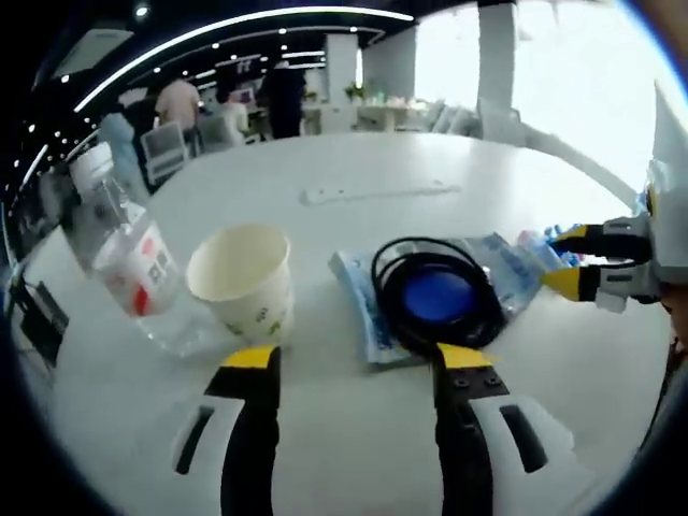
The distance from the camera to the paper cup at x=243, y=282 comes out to 15.1 centimetres.
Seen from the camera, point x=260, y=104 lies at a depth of 227.0 centimetres.
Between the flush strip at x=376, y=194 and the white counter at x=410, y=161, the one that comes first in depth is the flush strip.
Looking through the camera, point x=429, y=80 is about 294.5 centimetres away.
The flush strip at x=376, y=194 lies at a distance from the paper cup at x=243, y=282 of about 27.1 centimetres.
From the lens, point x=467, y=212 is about 32.8 centimetres away.
